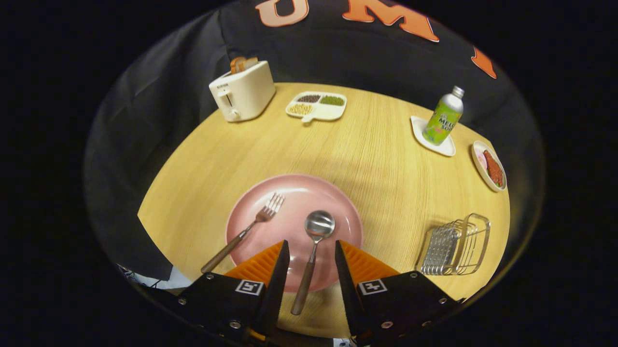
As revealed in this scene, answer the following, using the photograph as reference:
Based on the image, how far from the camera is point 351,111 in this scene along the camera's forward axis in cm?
38.9

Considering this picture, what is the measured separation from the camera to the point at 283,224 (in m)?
0.230

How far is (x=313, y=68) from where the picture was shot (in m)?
0.533

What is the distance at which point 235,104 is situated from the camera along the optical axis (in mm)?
325

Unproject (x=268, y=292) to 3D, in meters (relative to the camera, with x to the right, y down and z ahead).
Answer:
(-0.025, 0.073, 0.064)

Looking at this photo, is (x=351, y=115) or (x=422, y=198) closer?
(x=422, y=198)

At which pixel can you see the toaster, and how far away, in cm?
[243,91], 29.7 cm

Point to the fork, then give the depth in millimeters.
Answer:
(246, 231), 202 millimeters

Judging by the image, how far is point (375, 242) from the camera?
0.211 metres

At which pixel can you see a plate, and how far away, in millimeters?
[295, 226], 228 millimeters

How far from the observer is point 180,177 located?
0.300 m

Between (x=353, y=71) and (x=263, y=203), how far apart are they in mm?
640

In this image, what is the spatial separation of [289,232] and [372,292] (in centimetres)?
18.1

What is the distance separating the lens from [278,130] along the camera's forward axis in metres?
0.357

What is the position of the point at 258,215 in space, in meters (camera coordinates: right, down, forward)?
(-0.084, 0.063, 0.229)

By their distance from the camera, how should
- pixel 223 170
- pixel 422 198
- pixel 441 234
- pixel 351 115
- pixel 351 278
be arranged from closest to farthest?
pixel 351 278 < pixel 441 234 < pixel 422 198 < pixel 223 170 < pixel 351 115

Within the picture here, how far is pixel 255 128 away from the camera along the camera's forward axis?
370 mm

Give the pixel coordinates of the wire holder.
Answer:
[456, 246]

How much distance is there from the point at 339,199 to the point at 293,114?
10.65 inches

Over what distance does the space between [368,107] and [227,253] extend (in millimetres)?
509

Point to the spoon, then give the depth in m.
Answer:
(311,255), 0.189 m

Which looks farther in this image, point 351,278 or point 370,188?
point 370,188
